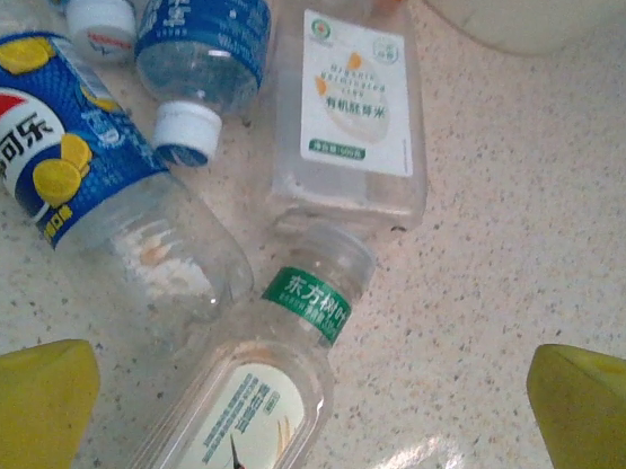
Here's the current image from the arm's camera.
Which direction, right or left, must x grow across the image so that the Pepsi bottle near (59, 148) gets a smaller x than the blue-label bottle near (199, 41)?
right
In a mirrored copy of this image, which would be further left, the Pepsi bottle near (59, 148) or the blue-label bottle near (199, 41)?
the blue-label bottle
